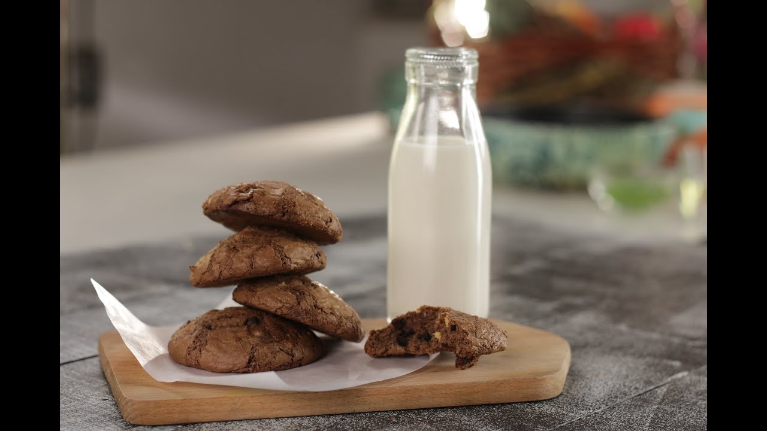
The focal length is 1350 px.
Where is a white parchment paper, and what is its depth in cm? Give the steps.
Pixel: (305, 376)
Endpoints: (124, 340), (425, 364)
Apparent size = sqrt((425 - 124)^2 + (364 - 340)^2) = 302 px
Real size: about 16.5 cm
Depth = focal length * real size / apparent size = 1350 * 16.5 / 302 = 73.8 cm
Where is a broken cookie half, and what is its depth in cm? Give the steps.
Pixel: (437, 336)
Endpoints: (370, 334), (508, 339)
Apparent size = sqrt((508 - 370)^2 + (339 - 334)^2) = 138 px
Real size: about 7.6 cm
Depth = focal length * real size / apparent size = 1350 * 7.6 / 138 = 74.3 cm
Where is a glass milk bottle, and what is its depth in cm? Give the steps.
Pixel: (440, 188)
Endpoints: (437, 305), (441, 49)
Apparent size = sqrt((441 - 437)^2 + (305 - 49)^2) = 256 px
Real size: about 15.1 cm
Depth = focal length * real size / apparent size = 1350 * 15.1 / 256 = 79.6 cm
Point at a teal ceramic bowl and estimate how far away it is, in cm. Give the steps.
Pixel: (568, 145)
Endpoints: (490, 152), (673, 137)
Apparent size = sqrt((673 - 490)^2 + (152 - 137)^2) = 184 px
Real size: about 20.1 cm
Depth = focal length * real size / apparent size = 1350 * 20.1 / 184 = 147.5 cm
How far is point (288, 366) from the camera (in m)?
0.723
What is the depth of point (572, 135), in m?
1.453
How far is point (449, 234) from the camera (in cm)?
79.4
